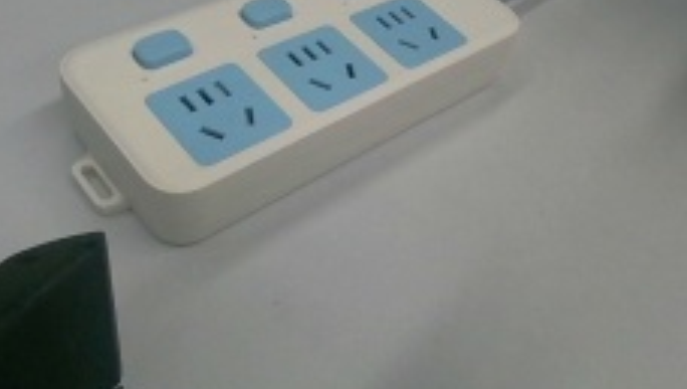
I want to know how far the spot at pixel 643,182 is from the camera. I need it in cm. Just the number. 25.9
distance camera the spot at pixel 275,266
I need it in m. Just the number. 0.211
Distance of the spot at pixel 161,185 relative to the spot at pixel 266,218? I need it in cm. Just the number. 4.3
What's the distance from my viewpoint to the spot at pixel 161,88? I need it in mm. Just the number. 213
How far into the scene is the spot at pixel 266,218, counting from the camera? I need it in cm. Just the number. 22.1
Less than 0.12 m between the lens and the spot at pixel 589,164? no
